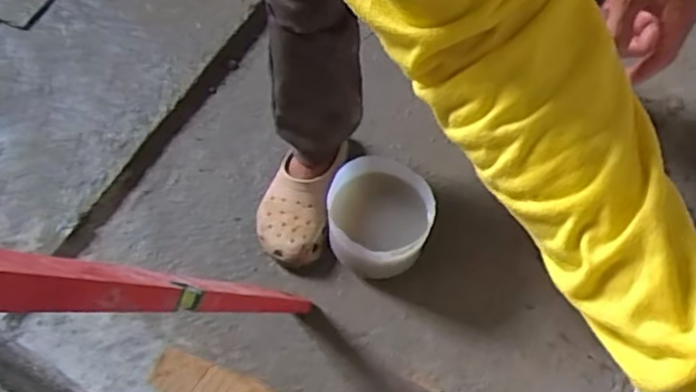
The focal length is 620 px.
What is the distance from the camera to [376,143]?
41.98 inches

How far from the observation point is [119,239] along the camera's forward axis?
1.005m

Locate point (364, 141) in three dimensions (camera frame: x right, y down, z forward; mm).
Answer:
(28, -92, 1058)

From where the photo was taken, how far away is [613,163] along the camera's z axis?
0.298 meters

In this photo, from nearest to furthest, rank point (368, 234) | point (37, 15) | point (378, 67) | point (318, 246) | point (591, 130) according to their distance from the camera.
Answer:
point (591, 130), point (368, 234), point (318, 246), point (378, 67), point (37, 15)

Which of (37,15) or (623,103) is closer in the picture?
(623,103)

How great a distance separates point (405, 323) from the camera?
0.952 metres

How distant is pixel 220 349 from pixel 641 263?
0.761 m

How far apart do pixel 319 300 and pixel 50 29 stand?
759 millimetres

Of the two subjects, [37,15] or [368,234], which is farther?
[37,15]

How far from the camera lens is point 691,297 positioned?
0.282 meters

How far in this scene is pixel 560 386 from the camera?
3.013 feet

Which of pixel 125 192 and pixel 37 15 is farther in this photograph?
pixel 37 15

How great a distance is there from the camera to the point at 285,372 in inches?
36.89

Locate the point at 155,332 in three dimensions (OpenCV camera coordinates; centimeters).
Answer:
(-29.2, 20.8, 94.8)

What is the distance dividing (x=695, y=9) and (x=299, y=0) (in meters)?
0.360

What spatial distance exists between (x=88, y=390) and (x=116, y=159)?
37.9 centimetres

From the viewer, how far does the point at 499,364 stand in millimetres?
929

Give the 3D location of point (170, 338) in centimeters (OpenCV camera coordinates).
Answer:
(-26.9, 21.6, 94.5)

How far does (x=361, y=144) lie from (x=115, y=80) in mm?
483

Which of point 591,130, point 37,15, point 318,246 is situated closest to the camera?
point 591,130

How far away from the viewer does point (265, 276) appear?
39.47 inches

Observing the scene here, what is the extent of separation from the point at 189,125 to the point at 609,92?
0.899 metres
